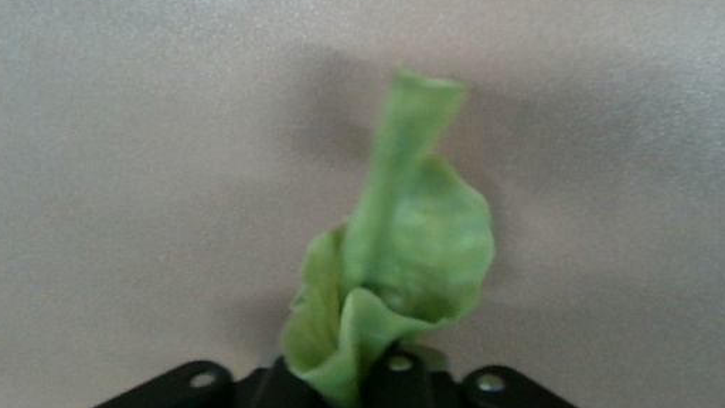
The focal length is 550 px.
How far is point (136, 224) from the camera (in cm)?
15.4
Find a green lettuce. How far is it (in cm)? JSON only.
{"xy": [400, 271], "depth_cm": 13.2}
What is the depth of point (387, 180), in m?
0.135
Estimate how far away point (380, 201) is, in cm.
13.4
